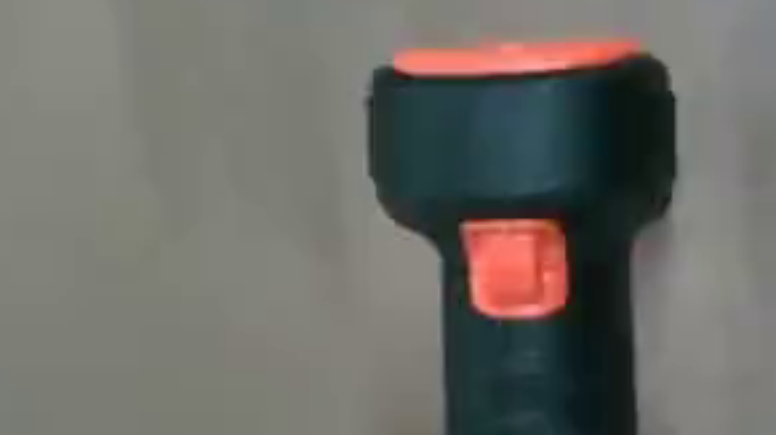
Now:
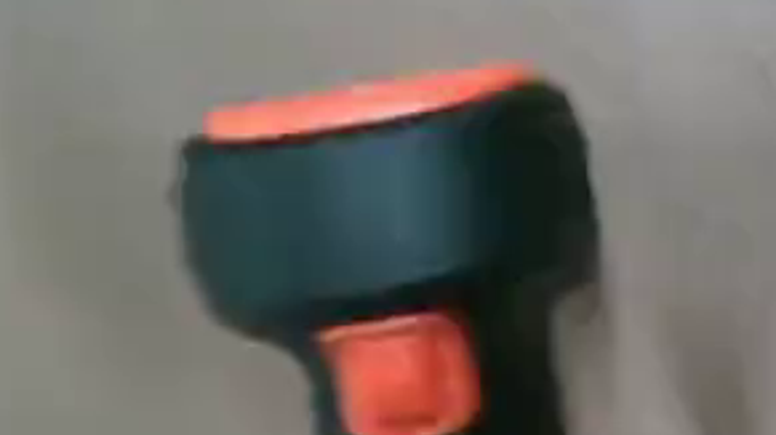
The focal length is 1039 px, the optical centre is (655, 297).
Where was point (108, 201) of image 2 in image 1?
[270, 116]
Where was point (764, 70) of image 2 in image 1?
out of view
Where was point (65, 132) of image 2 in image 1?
[242, 55]
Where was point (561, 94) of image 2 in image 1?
[662, 68]
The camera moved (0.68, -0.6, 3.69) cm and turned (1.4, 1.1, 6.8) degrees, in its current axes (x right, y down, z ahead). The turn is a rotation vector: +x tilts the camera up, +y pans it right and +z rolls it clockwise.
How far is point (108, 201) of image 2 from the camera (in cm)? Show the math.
Match in image 1: (270, 116)
Lens distortion: small
Without the rotation = (270, 116) rotated by (-1.4, -1.1, -6.8) degrees = (231, 189)
Disparity in x = 231 − 108 = 123 px
Pixels from centre = 231 − 655 = -424 px
Depth = (focal length × move right − pixels from centre × move ahead) ÷ disparity = (1039 × 0.68 − (-424) × 3.69) ÷ 123 = (706.52 − (-1564.56)) ÷ 123 = 2271.08 ÷ 123 = 18.5 cm
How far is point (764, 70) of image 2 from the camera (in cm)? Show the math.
Match in image 1: out of view, so can't triangulate
Estimated depth ≈ 17.7 cm
